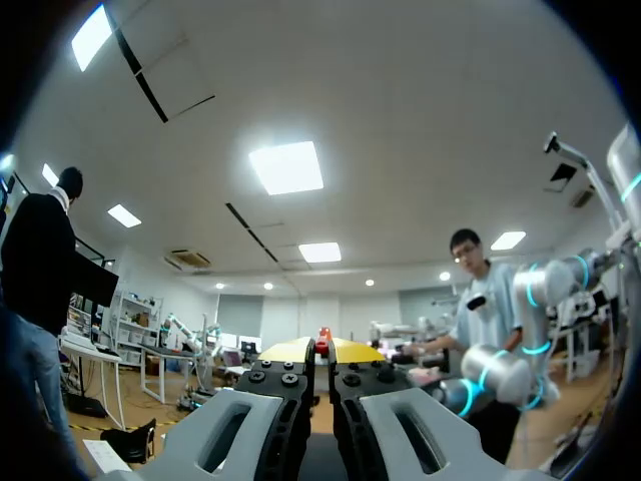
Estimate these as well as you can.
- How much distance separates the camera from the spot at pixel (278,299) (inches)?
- 211.6 in
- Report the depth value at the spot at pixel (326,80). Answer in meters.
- 1.118 m
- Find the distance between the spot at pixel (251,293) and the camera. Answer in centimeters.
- 529.7 cm
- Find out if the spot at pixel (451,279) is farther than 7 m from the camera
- no
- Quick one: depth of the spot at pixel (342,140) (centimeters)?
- 161.5 cm
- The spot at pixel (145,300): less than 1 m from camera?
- no
